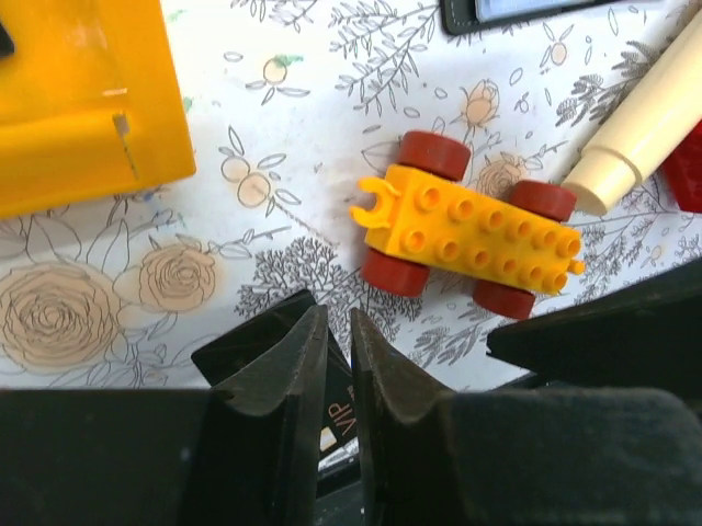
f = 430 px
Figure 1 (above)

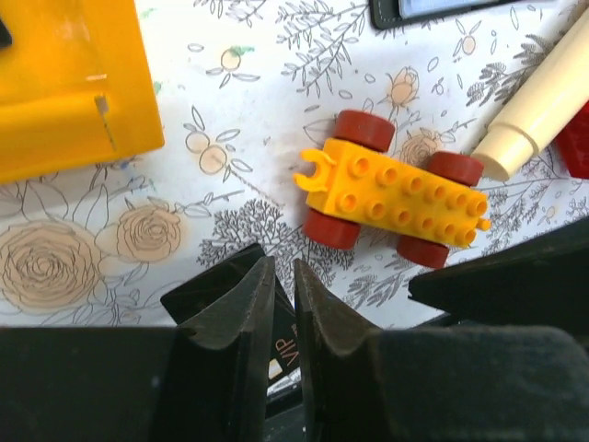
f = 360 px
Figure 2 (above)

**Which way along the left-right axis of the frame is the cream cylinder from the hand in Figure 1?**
Right

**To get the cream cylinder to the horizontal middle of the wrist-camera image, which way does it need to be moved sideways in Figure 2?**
Left

